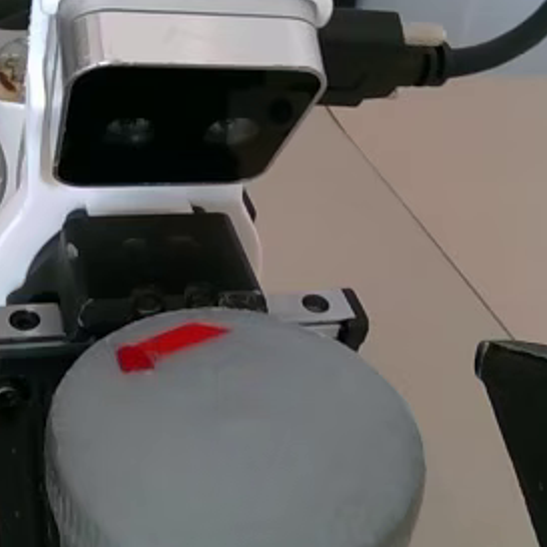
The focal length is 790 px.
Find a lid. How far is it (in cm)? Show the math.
Pixel: (235, 461)
Opposite edges: (49, 469), (423, 469)
Span in the image = 423 - 49 = 374 px
Real span ≈ 4.4 cm
Depth = focal length · real span / span in the image = 790 · 4.4 / 374 = 9.3 cm
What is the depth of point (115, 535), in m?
0.083
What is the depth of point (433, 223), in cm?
53.6
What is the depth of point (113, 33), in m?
0.112
